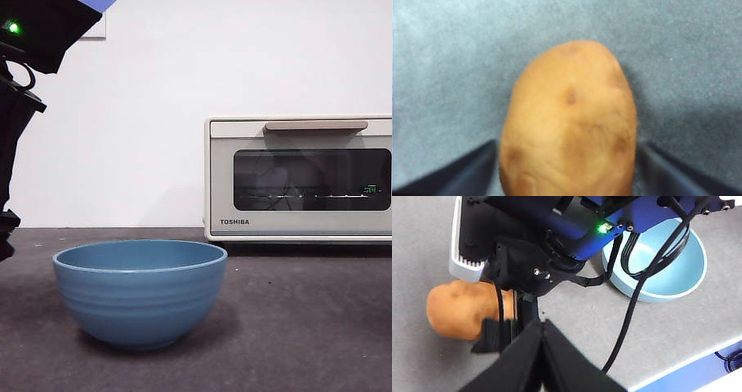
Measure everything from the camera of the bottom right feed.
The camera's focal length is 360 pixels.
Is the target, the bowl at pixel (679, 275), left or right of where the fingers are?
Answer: Easy: right.
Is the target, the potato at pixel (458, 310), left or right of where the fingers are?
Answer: Easy: left.
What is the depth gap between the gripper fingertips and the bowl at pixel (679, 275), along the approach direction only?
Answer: Around 11.2 in to go.
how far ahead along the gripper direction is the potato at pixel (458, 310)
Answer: Something like 8.0 in.
